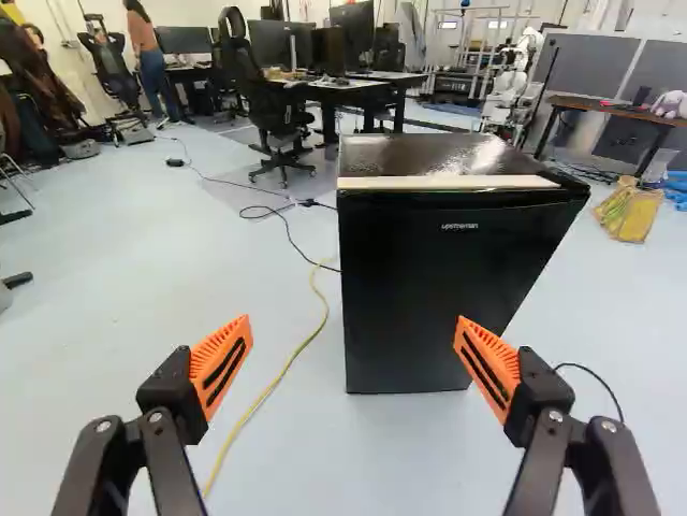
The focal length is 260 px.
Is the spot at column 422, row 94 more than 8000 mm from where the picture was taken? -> no
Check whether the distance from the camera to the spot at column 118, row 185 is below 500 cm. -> yes
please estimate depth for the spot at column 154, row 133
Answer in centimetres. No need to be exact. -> 405 cm
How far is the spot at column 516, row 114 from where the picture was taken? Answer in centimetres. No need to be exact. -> 264 cm
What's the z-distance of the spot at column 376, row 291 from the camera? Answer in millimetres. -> 594 mm
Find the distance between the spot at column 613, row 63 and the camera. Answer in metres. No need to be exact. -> 2.27 m
